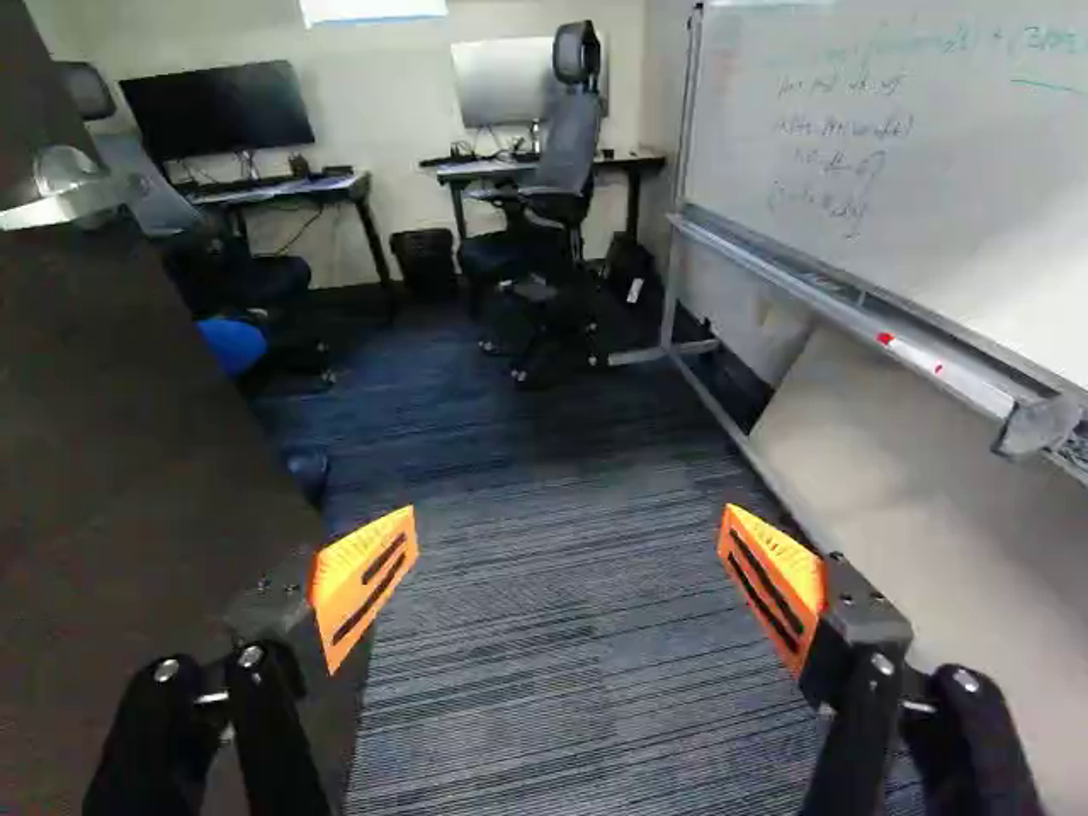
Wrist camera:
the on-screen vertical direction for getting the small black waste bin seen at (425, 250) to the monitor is up
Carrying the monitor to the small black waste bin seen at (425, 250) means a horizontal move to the right in the frame.
